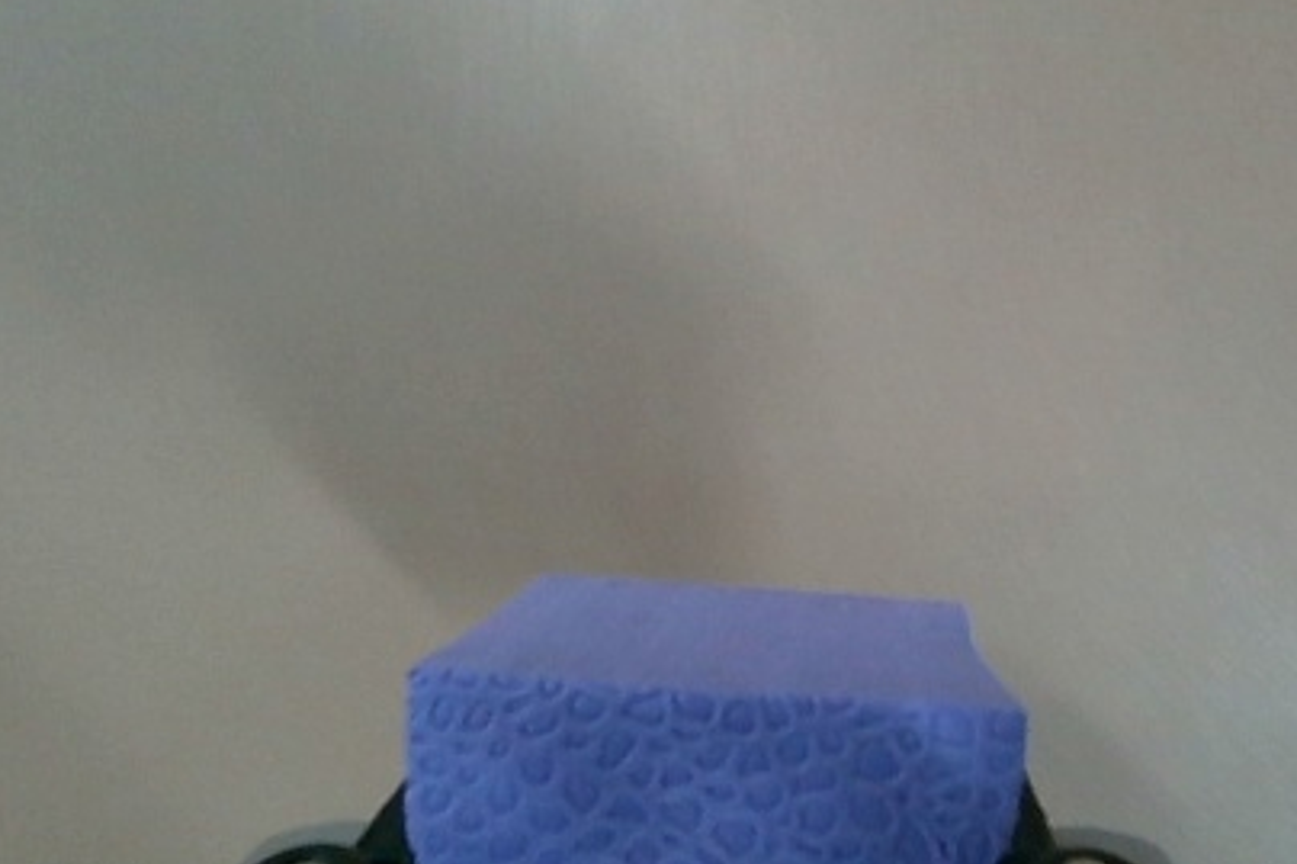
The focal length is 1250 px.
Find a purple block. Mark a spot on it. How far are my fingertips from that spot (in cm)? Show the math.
Where the fingertips would meet: at (728, 805), depth ≈ 16.4 cm
Purple block: at (714, 817), depth ≈ 10.7 cm
Forward = object depth − fingertip depth = 10.7 − 16.4 = -5.7 cm
Right of the fingertips ≈ 0.2 cm
Down from the fingertips ≈ -2.0 cm
Total distance = √(forward² + right² + down²) = √((-5.7)² + 0.2² + (-2.0)²) = 6.0 cm
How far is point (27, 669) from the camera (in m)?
0.27
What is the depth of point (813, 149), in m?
0.26
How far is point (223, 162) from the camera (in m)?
0.26
